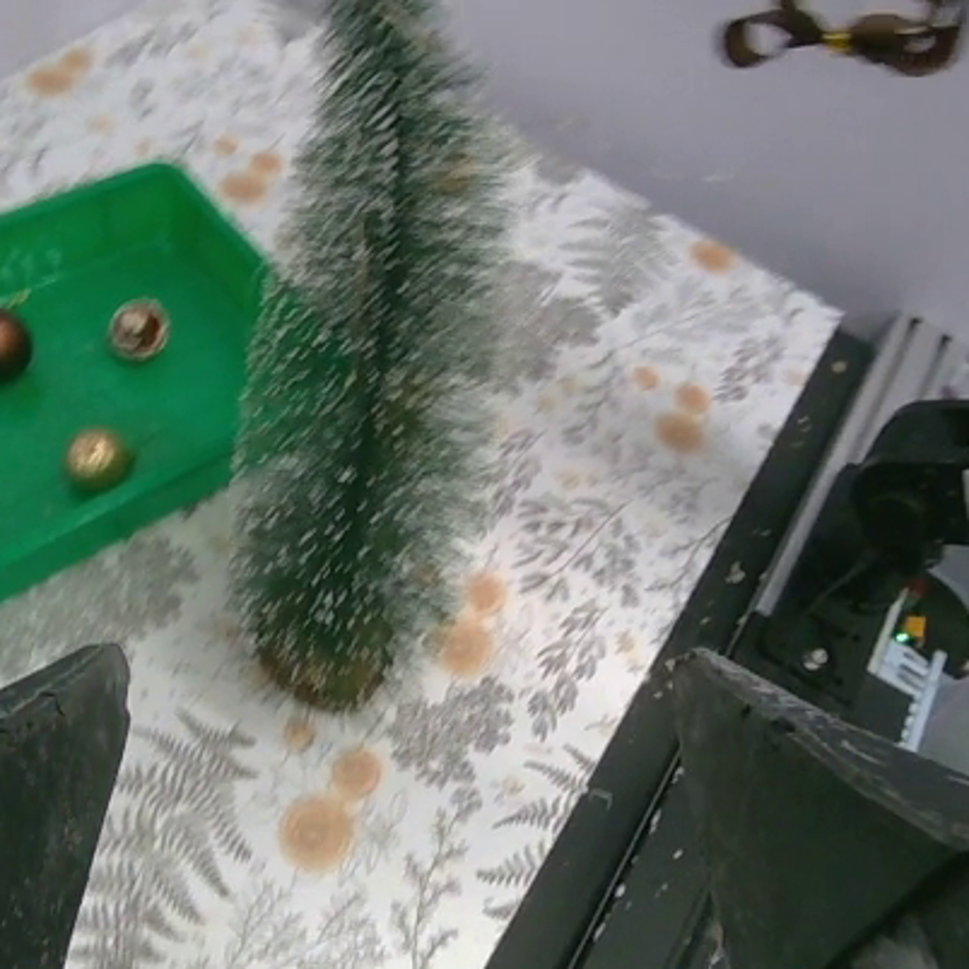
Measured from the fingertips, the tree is 23.3 cm away.
